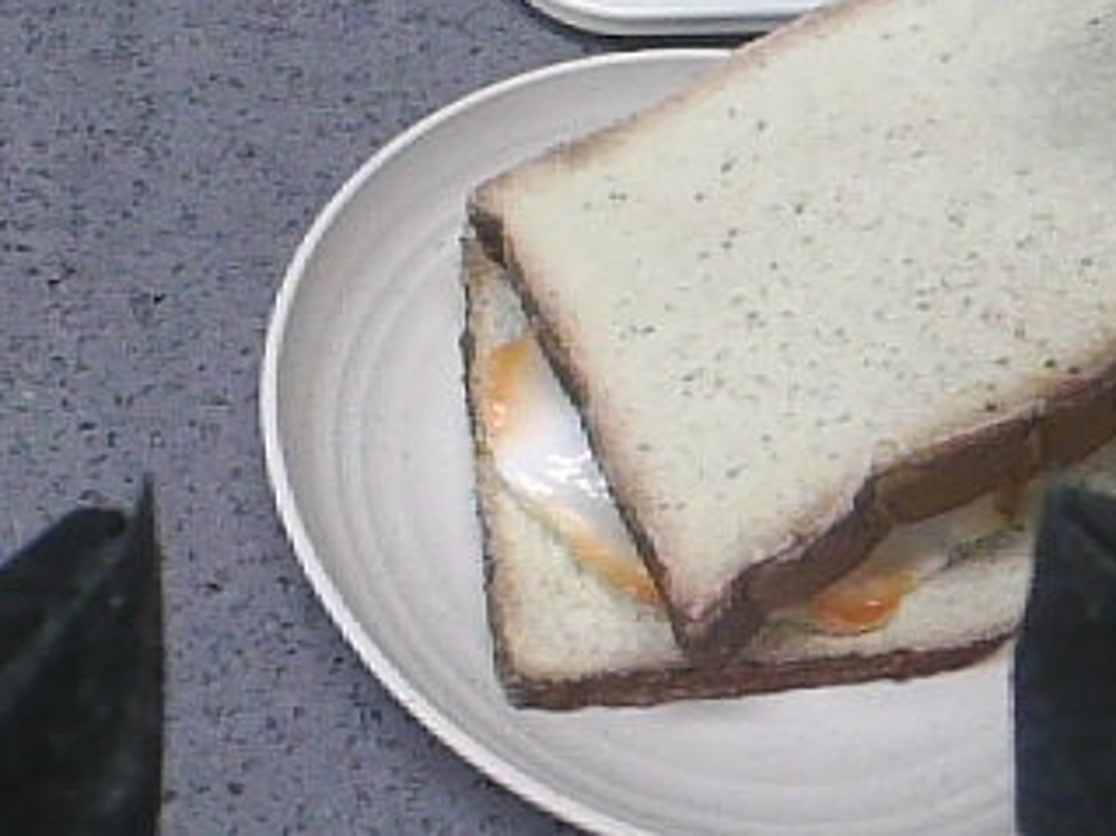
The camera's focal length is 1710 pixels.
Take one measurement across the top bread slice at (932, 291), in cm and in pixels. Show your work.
Actual size ≈ 10.1 cm
Edges: (791, 22), (1029, 474)
Size in the image = √((1029 − 791)² + (474 − 22)²) = 511 px
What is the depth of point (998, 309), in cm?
29.2
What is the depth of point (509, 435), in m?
0.326
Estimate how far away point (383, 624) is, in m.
0.306
